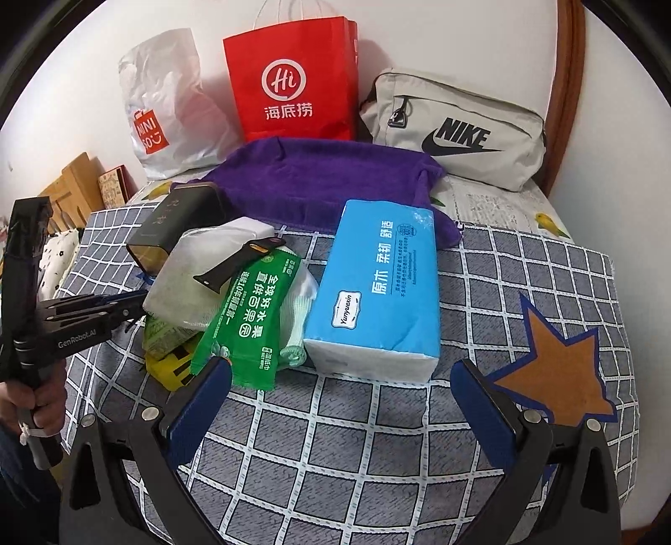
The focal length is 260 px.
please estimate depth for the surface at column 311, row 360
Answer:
It's about 198 mm away.
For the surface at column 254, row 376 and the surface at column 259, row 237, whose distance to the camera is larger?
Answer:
The farther one is the surface at column 259, row 237.
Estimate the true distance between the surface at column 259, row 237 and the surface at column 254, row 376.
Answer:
I get 138 mm.
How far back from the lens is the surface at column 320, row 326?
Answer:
Somewhere near 162 mm.
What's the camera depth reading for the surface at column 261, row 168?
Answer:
The camera is 413 mm from the surface at column 261, row 168.
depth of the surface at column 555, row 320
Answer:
The surface at column 555, row 320 sits about 213 mm away.
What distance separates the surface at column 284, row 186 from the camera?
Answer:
Somewhere near 364 mm.
